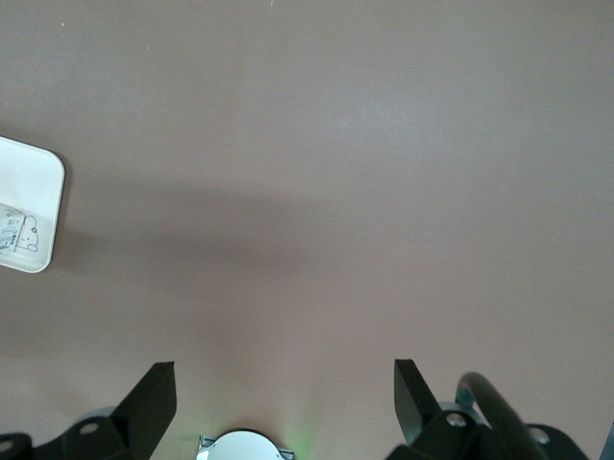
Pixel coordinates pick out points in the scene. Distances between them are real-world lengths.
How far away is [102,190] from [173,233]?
0.14 m

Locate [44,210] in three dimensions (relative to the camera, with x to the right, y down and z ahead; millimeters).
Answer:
(-454, -36, 631)

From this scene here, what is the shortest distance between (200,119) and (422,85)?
355 millimetres

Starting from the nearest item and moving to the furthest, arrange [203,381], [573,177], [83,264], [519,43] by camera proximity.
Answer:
[519,43] → [573,177] → [83,264] → [203,381]

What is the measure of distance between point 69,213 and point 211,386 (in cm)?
40.5

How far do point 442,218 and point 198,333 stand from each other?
47.9cm

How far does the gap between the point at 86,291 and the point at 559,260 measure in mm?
835

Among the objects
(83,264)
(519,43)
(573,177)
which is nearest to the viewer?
(519,43)

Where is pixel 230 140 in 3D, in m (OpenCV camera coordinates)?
(-0.128, -0.148, 0.603)

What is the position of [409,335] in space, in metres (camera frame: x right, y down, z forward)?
(0.180, 0.188, 0.668)

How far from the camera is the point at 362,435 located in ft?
2.35

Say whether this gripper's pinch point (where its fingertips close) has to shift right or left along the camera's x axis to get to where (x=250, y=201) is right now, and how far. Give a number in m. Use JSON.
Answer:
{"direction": "left", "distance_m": 0.087}

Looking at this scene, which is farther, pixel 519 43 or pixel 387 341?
pixel 387 341

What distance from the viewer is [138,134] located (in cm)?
60.5

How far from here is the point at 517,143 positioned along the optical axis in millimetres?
589

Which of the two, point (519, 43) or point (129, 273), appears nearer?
point (519, 43)

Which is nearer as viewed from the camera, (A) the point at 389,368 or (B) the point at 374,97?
(B) the point at 374,97

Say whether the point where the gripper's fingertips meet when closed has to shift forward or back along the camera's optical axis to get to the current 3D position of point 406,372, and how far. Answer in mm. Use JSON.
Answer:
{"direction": "back", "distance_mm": 28}

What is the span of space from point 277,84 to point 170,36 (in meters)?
0.18

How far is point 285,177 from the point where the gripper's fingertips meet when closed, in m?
0.47

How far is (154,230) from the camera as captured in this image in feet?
2.10

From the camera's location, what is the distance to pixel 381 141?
1.954ft

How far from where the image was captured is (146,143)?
60.8 centimetres

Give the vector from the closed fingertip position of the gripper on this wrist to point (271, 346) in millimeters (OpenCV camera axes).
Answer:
(-59, 152, 517)

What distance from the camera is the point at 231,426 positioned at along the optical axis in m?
0.72

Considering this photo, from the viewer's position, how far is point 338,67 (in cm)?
57.4

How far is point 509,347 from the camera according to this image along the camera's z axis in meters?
0.67
